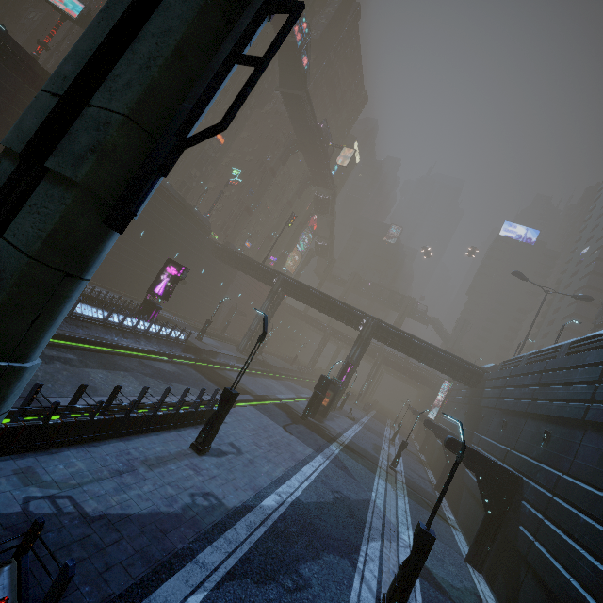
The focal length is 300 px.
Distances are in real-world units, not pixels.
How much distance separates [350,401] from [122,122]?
59.3m

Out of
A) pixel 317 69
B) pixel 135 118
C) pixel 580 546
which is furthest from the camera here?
pixel 317 69

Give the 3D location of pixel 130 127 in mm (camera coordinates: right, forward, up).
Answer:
(-1894, 3340, 1926)

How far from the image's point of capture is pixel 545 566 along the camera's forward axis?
1073cm

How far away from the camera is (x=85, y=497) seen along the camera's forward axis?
678 centimetres

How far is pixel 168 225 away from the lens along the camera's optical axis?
124 feet

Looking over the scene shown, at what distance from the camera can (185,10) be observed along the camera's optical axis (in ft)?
11.7

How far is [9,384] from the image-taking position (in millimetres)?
3322

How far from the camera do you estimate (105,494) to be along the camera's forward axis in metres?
7.14

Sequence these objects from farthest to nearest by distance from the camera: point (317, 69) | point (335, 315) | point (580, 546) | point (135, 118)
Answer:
point (317, 69) → point (335, 315) → point (580, 546) → point (135, 118)

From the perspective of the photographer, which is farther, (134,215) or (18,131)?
(18,131)

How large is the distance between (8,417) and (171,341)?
1700 cm

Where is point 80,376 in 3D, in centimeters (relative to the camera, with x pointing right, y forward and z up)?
(-1039, 1418, -352)

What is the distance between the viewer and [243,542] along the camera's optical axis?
8070mm

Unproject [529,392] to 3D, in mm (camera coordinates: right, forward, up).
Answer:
(14316, 18891, -5697)

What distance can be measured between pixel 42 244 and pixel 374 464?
25117mm

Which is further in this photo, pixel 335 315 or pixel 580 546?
pixel 335 315

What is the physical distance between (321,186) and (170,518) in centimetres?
6916

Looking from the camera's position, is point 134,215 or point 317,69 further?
point 317,69

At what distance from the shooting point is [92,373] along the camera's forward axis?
49.5 feet

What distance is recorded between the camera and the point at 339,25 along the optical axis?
65.9 metres

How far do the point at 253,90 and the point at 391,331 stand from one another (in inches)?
1883

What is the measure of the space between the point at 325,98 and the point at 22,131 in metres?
83.4
